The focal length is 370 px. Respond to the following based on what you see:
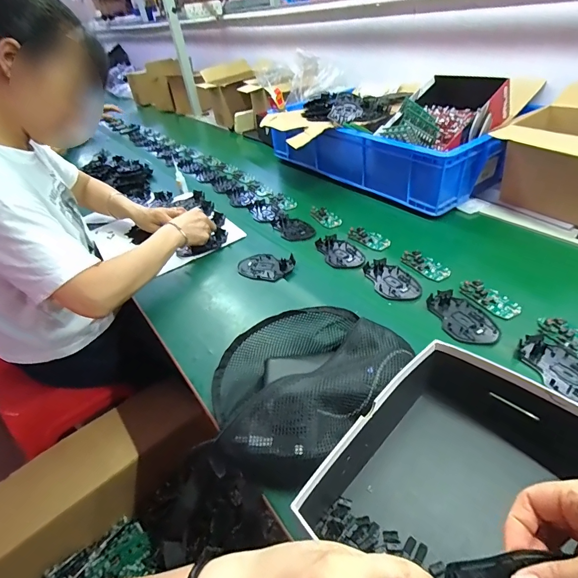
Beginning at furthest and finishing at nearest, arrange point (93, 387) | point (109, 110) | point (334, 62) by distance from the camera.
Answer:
point (109, 110) → point (334, 62) → point (93, 387)

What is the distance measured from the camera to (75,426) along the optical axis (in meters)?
0.865

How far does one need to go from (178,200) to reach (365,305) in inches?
25.42

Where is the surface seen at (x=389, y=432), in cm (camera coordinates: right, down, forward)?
(11.8, 16.8, 42.9)

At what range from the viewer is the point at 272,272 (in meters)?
0.706

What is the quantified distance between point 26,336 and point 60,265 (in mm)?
260

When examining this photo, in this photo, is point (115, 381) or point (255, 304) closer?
point (255, 304)

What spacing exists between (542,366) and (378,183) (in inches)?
21.89

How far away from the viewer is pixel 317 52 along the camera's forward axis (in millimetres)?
1205

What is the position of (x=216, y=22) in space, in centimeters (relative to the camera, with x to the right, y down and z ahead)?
(-33.4, -122.5, 168.2)

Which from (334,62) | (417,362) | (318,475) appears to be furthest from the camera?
(334,62)

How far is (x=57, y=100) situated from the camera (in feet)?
2.220

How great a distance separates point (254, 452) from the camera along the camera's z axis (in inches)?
15.93

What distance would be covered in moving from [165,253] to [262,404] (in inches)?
15.56

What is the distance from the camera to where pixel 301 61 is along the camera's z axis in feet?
3.845

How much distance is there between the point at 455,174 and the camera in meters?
0.760

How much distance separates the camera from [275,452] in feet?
1.297

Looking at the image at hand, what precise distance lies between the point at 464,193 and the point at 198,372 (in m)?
0.681

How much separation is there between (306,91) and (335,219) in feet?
2.136

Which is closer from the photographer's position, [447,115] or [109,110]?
[447,115]

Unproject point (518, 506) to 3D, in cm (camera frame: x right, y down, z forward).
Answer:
(15.5, 14.7, 24.7)

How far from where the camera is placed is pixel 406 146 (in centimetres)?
76.9
